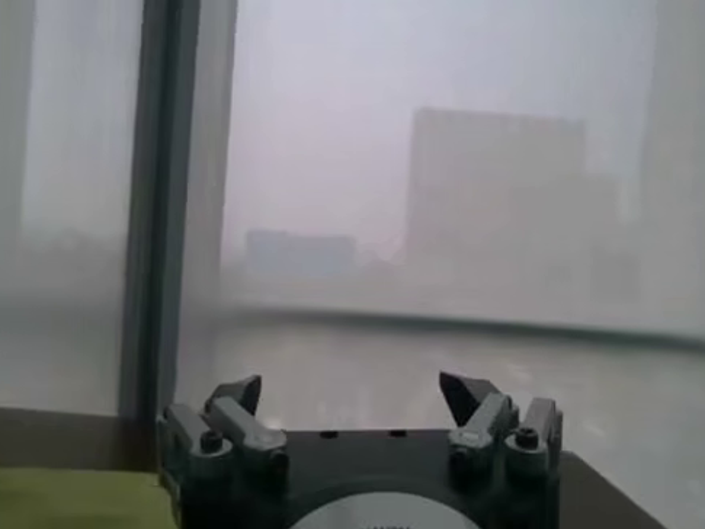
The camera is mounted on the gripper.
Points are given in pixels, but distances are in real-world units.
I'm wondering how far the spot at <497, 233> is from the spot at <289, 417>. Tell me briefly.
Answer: Roughly 46 cm.
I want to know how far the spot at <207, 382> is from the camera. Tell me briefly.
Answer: Maybe 79 cm.
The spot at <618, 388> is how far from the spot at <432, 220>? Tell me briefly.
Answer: Approximately 42 cm.
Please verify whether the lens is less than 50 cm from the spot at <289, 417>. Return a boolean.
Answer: False
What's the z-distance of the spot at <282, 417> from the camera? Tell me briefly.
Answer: Around 79 cm.
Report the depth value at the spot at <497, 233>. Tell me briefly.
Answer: About 81 cm.
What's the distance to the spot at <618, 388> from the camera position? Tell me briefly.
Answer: Depth: 81 cm.
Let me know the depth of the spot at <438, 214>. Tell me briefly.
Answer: Maybe 81 cm.
